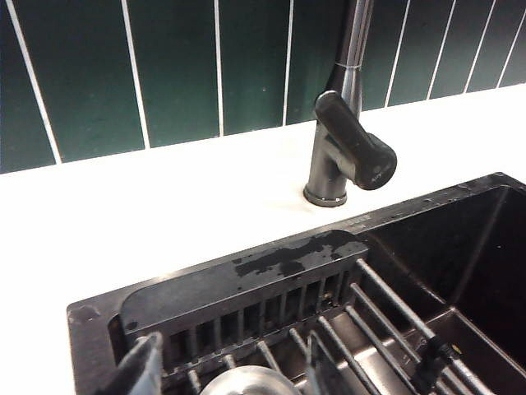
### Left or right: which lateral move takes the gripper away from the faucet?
left

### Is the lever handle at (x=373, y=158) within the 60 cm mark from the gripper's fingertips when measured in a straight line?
yes

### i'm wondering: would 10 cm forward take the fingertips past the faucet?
no

